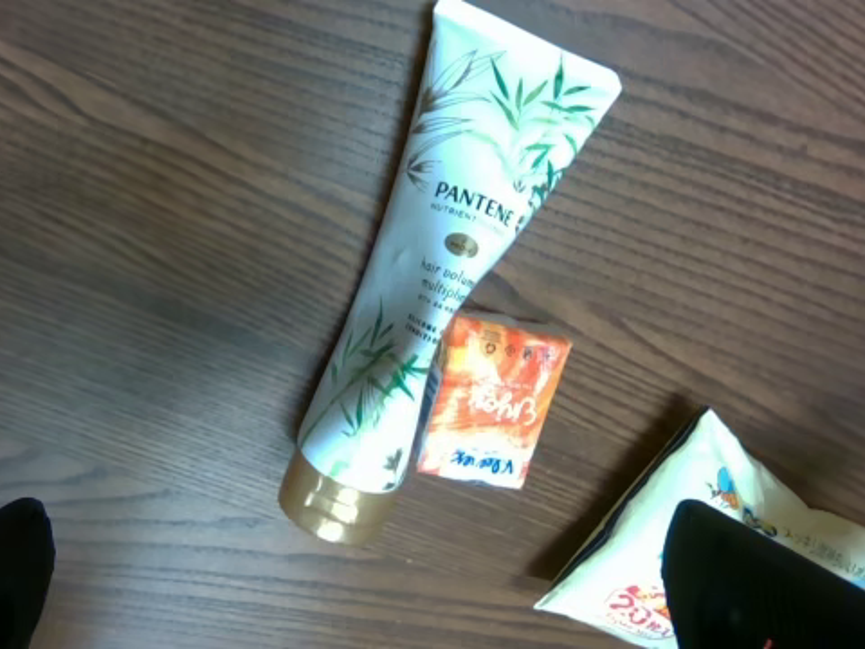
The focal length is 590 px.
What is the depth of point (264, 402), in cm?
27.2
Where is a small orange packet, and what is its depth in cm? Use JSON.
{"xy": [500, 361], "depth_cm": 24.6}
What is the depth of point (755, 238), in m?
0.271
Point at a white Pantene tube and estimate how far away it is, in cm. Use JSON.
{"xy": [516, 98], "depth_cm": 21.3}
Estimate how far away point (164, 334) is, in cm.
25.7
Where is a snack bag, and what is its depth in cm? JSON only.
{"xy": [608, 594], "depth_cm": 29.5}
